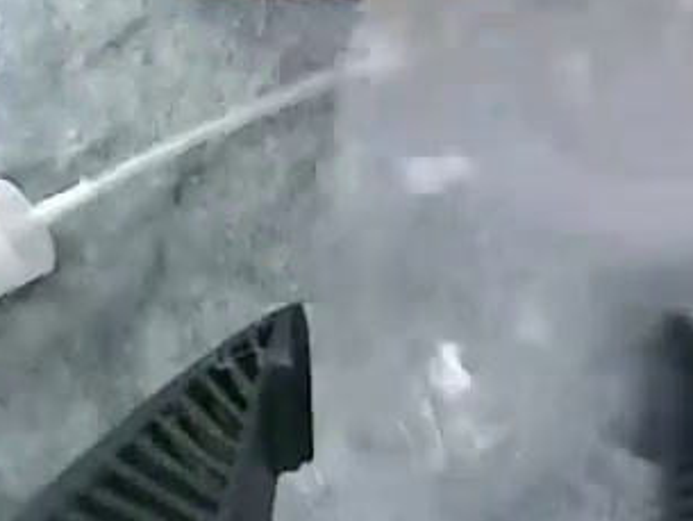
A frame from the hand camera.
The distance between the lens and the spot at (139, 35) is twenty-six centimetres.
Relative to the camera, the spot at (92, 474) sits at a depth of ten centimetres.
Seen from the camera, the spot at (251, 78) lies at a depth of twenty-four centimetres.
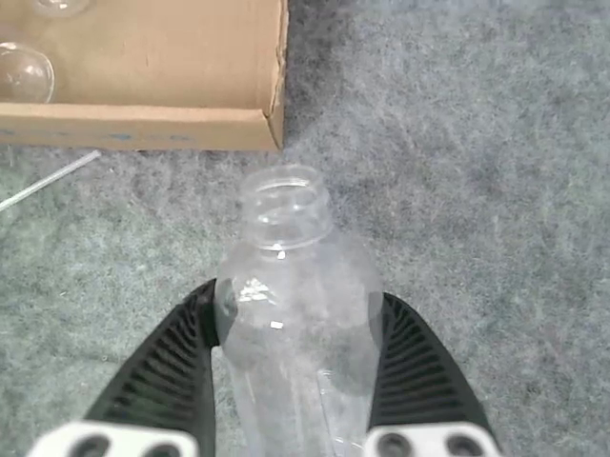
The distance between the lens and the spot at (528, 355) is nineteen centimetres.
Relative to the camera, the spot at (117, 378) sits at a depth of nine centimetres.
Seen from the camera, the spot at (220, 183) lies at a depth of twenty centimetres.
